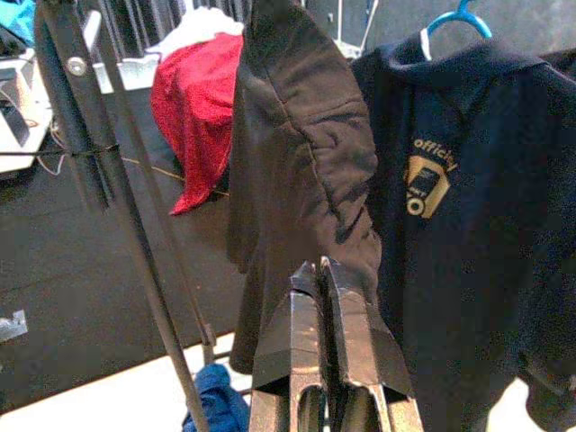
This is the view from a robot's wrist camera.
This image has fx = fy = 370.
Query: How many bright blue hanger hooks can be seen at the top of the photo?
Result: There is one bright blue hanger hook.
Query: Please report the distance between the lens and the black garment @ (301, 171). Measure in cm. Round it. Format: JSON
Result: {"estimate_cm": 23}
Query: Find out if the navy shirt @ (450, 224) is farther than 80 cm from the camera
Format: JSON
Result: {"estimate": false}
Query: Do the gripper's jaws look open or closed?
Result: The gripper looks closed, with its jaw tips together.
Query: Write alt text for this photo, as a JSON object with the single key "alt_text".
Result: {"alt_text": "A robot gripper in front of dark clothes hanging up, with a red cloth behind them and metal poles on the left."}
